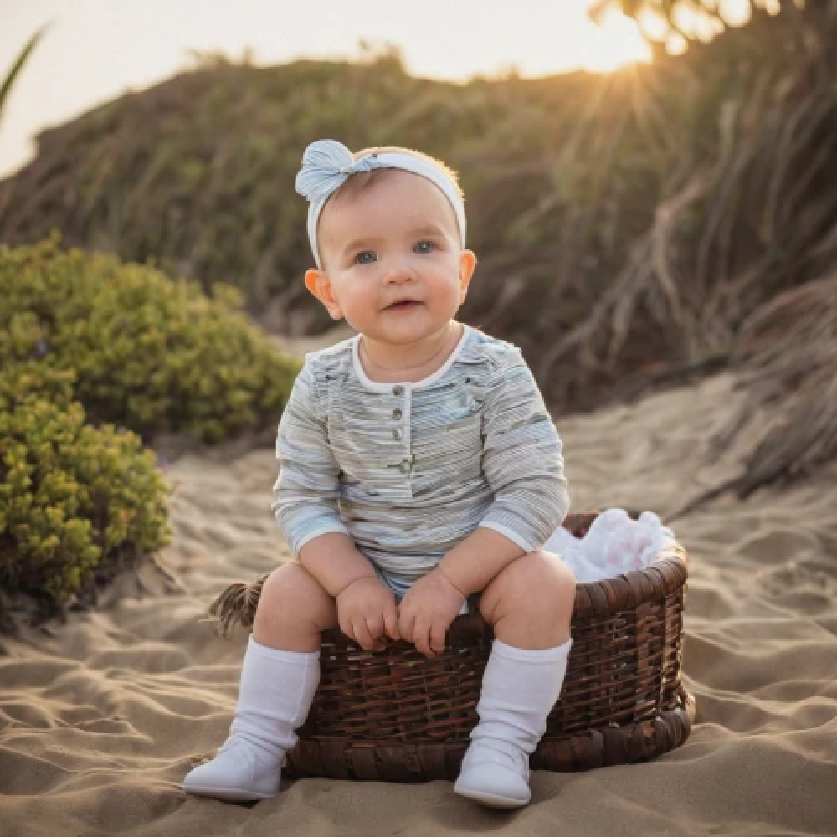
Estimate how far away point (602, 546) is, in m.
2.834
